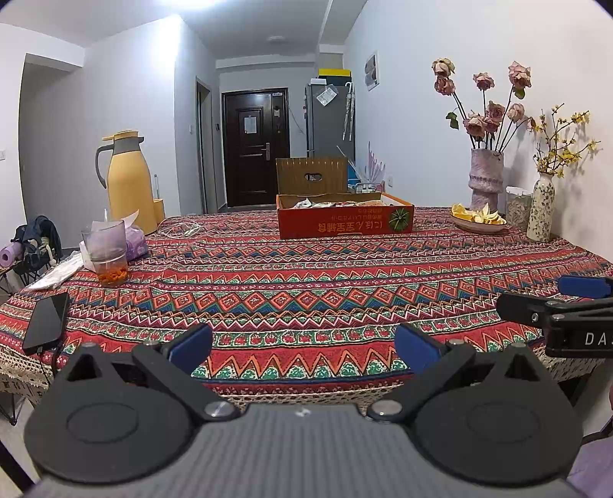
How much farther off is the spot at pixel (x=368, y=162) than the spot at pixel (x=447, y=214) in metres?
~1.83 m.
From this vantage point, how far off is the spot at pixel (x=280, y=389) in metres?
~0.24 m.
Tell me how far into the scene the spot at pixel (x=264, y=18) sits, measured from the camera. I need it in metres.
~2.63 m.
depth of the spot at pixel (x=174, y=171)
I need it in metres.
~2.73 m.
Work out how far the spot at pixel (x=324, y=42) is from the camera's viewpoint. I need it in metres.
~3.18 m.
